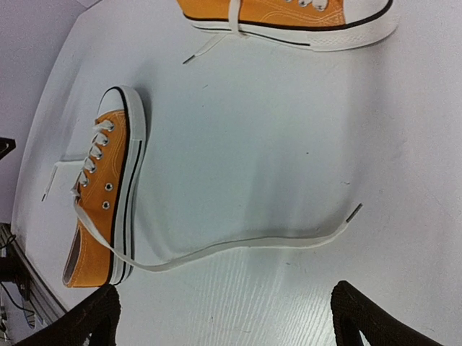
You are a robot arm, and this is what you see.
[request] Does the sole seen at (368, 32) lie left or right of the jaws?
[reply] For the sole seen at (368, 32), it's right.
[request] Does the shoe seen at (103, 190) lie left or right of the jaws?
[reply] For the shoe seen at (103, 190), it's left.
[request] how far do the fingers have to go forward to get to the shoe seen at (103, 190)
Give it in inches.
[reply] Something like 5.9 inches.
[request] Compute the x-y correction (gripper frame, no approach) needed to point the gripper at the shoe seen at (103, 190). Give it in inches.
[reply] The gripper should go 5.2 inches to the left and 1.5 inches down.
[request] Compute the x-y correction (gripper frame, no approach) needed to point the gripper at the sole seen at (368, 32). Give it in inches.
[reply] The sideways and vertical offset from the gripper's axis to the sole seen at (368, 32) is 4.6 inches to the right and 4.8 inches up.
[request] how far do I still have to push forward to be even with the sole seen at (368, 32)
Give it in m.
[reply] Still 0.134 meters.
